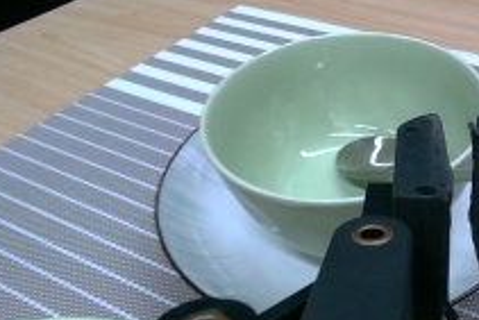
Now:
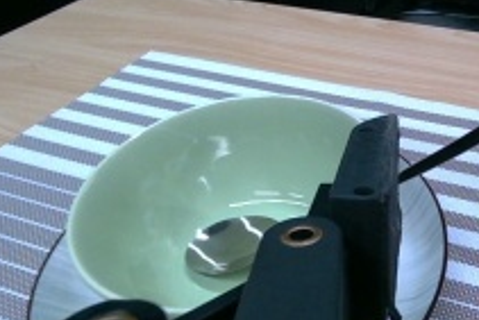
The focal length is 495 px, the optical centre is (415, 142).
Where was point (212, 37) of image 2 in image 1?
out of view
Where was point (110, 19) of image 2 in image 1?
out of view
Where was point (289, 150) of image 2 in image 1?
[386, 88]
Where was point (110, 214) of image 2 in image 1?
[230, 126]
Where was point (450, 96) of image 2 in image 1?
out of view
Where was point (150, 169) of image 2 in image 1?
[263, 92]
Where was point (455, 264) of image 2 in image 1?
out of view
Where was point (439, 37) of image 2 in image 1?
out of view
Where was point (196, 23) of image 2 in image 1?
out of view
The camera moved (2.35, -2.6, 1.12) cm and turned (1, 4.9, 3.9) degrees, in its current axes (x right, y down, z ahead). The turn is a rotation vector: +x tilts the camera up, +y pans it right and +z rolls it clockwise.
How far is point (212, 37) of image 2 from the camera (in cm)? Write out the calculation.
Match in image 1: out of view, so can't triangulate
Depth by eye ≈ 45.3 cm
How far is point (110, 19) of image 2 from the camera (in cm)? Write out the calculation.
Match in image 1: out of view, so can't triangulate
Depth by eye ≈ 48.4 cm
